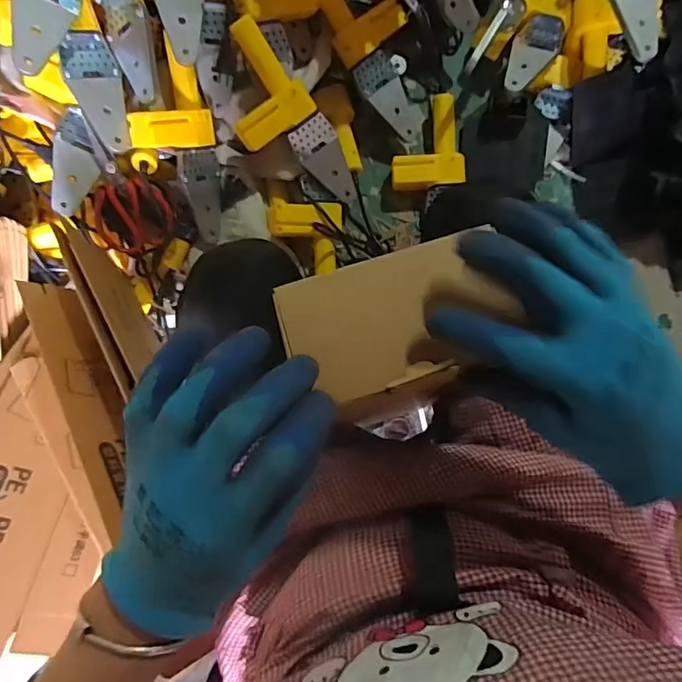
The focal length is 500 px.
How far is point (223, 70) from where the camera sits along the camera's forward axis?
696mm

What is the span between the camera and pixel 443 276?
0.277 meters

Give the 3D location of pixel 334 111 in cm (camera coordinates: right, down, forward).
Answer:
(-1.1, -36.5, 80.1)

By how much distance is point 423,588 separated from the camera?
323mm

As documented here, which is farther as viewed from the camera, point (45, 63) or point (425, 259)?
point (45, 63)

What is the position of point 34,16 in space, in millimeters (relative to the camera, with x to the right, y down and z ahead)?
(-350, -369, 574)

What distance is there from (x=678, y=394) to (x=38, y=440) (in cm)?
73.4

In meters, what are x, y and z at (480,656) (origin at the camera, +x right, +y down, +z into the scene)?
(0.069, 0.156, 0.250)

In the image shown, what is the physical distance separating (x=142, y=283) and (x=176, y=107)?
269 mm

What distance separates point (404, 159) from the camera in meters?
0.789

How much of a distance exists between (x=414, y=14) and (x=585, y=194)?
38.7cm

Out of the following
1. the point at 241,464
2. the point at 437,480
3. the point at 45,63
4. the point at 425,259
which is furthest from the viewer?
the point at 45,63

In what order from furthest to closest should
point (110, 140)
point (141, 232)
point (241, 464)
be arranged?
point (141, 232) → point (110, 140) → point (241, 464)

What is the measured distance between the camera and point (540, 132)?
2.626 ft

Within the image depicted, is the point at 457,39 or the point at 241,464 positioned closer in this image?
the point at 241,464

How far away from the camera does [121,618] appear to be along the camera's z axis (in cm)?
25.7

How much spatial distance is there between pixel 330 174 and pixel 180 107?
0.230m

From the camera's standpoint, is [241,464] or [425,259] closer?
[241,464]

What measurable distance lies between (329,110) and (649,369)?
699 millimetres

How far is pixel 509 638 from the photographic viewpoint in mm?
257

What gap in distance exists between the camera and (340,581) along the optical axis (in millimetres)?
358

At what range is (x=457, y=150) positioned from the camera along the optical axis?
0.820m

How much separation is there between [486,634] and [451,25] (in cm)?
84.0
